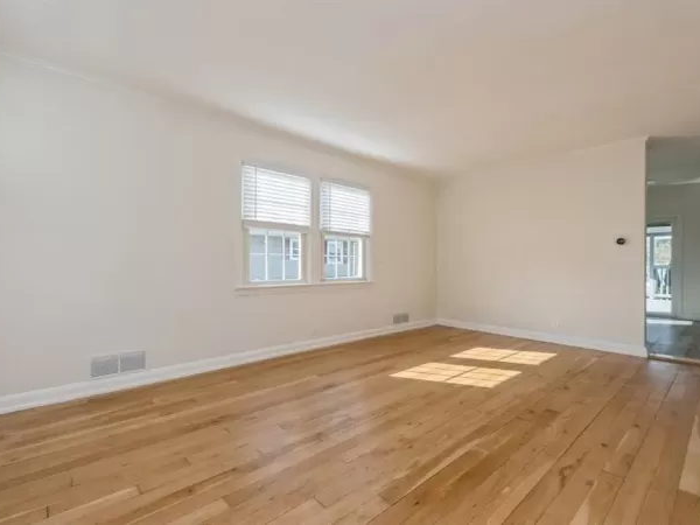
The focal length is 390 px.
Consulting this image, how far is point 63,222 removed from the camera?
2.93m

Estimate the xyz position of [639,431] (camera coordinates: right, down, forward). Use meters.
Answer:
(1.79, 1.04, 2.44)

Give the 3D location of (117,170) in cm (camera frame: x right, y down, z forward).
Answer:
(-187, -74, 318)

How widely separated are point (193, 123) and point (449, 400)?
10.7 ft

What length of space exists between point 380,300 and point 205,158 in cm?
302

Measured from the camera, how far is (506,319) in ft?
18.7

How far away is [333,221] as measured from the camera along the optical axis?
16.4ft

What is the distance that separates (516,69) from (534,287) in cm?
336

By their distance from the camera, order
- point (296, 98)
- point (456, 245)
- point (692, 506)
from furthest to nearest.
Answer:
point (456, 245), point (296, 98), point (692, 506)

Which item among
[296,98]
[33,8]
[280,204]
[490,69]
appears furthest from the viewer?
[280,204]

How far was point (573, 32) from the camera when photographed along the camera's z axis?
2.39 meters

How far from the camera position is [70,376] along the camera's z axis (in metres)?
2.95

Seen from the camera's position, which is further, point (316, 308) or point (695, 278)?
point (695, 278)

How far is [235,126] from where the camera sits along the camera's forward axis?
155 inches

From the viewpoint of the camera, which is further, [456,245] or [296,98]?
[456,245]

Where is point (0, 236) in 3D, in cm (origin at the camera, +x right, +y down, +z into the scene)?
(-237, -18, 268)

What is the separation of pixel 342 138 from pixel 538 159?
2779mm

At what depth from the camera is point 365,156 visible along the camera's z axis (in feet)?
17.1

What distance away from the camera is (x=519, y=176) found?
5.55m

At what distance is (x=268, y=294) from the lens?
13.9 ft

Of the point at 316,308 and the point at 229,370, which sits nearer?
the point at 229,370

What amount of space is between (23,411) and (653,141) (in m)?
6.51

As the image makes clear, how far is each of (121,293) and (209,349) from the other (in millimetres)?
943
